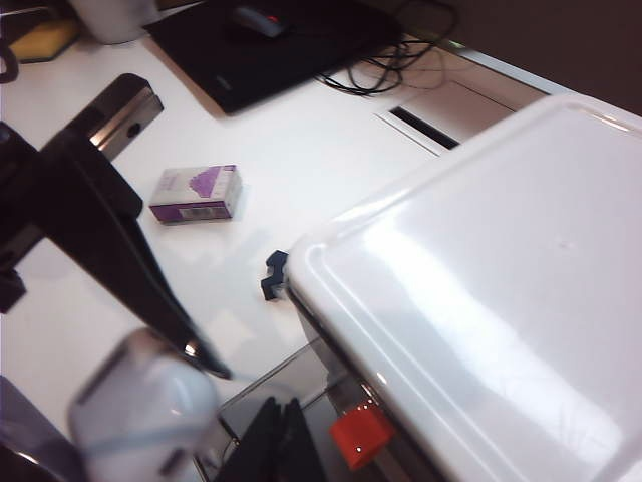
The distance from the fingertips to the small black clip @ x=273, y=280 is 259 millimeters.
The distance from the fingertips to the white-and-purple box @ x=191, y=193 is 360 millimeters.
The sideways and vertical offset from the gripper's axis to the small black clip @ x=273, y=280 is 37 millimeters left and 130 millimeters down.
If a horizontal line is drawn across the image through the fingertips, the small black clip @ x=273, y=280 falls above it.
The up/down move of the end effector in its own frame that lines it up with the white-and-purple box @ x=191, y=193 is 104 millimeters down.
